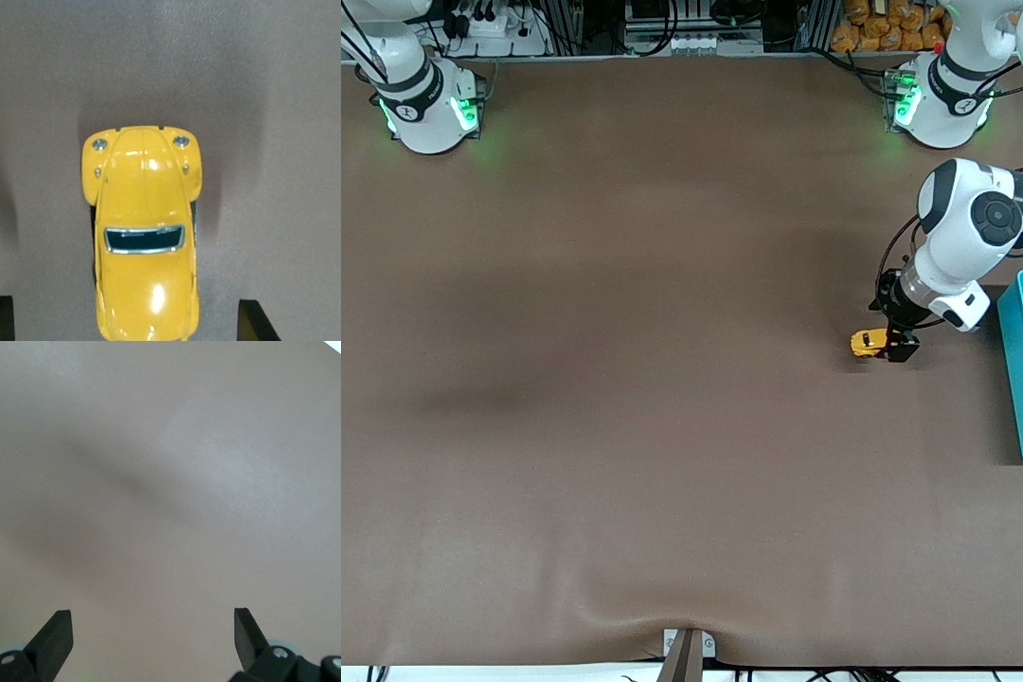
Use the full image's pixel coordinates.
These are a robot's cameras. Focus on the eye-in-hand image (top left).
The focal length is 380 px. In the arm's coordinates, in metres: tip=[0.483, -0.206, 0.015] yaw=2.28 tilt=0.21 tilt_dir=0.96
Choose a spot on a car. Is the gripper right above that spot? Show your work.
Car: at (144, 249)
Going straight down, the gripper lands at: (126, 320)
Error right in the picture ≈ 0.008 m
Error up in the picture ≈ 0.041 m
Picture right, in the arm's axes = (cos(yaw), sin(yaw)) = (cos(2.28), sin(2.28)) = (-0.651, 0.759)
Picture up, in the arm's axes = (-sin(yaw), cos(yaw)) = (-0.759, -0.651)
Move = error right × picture right + error up × picture up = 0.008 × (-0.651, 0.759) + 0.041 × (-0.759, -0.651) = (-0.036, -0.021) m
Target = tip + move = (0.483, -0.206) + (-0.036, -0.021) = (0.447, -0.227) m
Distance to move = √((-0.036)² + (-0.021)²) = 0.042 m
Lined up (within 0.02 m)? 0.042 ≥ 0.02, so no
